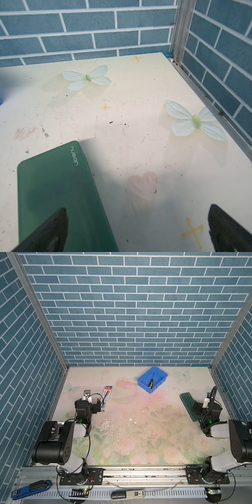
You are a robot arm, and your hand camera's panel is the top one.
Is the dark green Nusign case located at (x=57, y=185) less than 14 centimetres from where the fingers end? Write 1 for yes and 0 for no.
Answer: 1
